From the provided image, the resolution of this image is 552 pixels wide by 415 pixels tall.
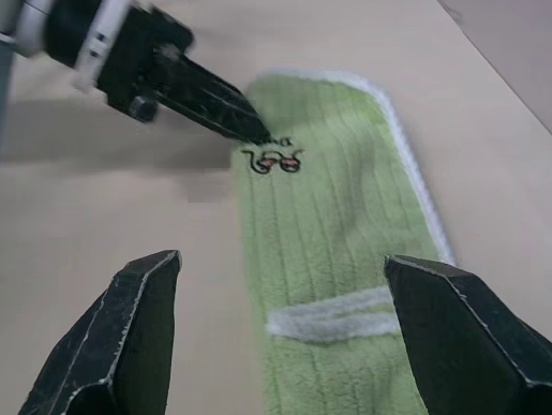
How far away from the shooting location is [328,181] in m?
0.27

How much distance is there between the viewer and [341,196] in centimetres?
26.2

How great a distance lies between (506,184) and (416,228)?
0.08 meters

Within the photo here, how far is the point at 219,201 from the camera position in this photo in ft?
0.84

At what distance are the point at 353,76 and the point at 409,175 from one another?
0.10 metres

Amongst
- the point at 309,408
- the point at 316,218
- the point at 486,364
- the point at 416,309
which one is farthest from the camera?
the point at 316,218

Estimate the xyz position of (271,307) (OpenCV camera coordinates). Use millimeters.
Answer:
(-2, 50, 215)

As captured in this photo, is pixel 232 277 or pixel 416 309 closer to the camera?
pixel 416 309

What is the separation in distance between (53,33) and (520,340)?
0.812ft

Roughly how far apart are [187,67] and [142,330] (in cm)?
20.3

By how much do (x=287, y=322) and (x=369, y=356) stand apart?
0.04 meters

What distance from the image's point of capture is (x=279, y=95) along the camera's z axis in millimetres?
312

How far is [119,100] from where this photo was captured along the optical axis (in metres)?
0.24

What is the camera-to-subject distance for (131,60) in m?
0.23

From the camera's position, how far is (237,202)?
0.839ft

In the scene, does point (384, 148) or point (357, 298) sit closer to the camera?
point (357, 298)

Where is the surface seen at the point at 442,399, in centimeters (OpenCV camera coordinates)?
(3.0, 3.5, 7.8)

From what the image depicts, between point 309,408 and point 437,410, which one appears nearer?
point 437,410

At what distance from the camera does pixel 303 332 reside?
0.21 metres

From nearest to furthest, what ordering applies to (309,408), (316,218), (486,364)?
(486,364), (309,408), (316,218)

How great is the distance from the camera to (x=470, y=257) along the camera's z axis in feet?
0.80

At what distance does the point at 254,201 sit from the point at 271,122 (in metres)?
0.07

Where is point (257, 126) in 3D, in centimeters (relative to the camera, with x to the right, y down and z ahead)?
(-1.2, -5.1, 26.9)
